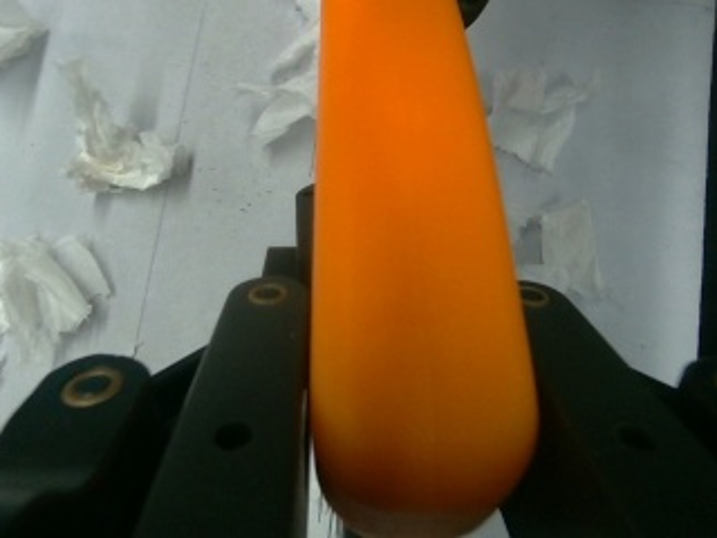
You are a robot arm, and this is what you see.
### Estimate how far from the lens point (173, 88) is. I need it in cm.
roughly 19.1 centimeters

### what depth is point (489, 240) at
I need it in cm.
roughly 7.4 centimeters

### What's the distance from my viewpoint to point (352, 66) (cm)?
roughly 8.6 centimeters

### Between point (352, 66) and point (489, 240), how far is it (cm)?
roughly 3.9 centimeters

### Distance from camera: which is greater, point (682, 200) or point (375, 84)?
point (682, 200)

